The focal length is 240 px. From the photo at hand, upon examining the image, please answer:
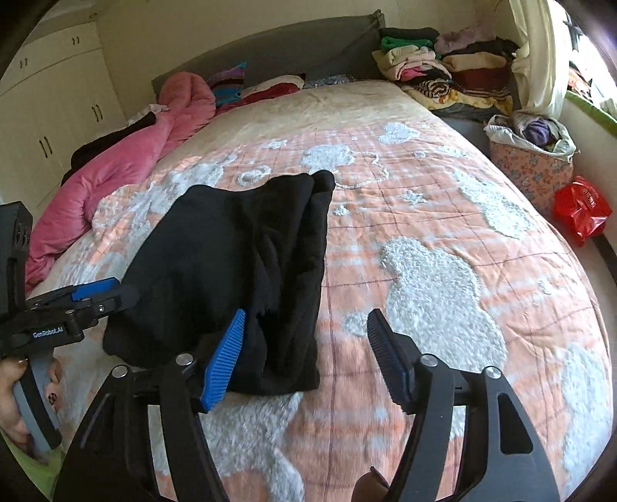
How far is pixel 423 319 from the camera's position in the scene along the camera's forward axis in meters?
0.142

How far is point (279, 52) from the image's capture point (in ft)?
4.324

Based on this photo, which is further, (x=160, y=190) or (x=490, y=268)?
(x=160, y=190)

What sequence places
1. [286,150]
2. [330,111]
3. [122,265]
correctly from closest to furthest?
[122,265] → [286,150] → [330,111]

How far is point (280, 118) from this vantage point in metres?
0.735

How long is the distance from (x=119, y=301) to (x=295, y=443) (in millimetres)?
159

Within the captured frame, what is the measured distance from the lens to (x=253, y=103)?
1.334 meters

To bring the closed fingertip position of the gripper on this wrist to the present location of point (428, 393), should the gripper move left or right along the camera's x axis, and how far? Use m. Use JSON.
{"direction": "right", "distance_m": 0.035}

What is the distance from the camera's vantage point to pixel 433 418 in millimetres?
45

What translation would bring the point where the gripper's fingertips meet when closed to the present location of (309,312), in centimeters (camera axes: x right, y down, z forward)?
(0.0, -0.1, 1.2)

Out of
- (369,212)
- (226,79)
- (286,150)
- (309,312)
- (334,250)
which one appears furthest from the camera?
(226,79)

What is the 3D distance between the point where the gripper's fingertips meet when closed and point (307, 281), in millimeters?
27

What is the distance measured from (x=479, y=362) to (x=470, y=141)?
1.456 m

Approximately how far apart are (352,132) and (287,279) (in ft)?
1.408

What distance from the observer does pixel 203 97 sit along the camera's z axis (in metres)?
1.313

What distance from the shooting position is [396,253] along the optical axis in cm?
19.2

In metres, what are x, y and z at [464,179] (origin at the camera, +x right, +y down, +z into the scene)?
(0.207, -0.098, 0.250)

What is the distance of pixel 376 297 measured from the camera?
0.164m

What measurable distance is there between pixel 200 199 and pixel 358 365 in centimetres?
24.1

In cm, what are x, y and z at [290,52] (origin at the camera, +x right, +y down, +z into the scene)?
(-12.0, -153.2, 131.4)

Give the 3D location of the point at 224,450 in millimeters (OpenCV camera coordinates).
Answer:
(-51, 120, 101)

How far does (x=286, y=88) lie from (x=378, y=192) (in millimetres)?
1453

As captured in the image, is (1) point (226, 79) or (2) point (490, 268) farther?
(1) point (226, 79)

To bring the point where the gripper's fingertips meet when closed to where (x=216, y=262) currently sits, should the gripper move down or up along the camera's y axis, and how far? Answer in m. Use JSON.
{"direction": "up", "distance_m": 0.030}

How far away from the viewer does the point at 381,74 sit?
4.362 feet

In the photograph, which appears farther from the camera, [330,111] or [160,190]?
[330,111]

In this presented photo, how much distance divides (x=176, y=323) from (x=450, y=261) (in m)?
0.221
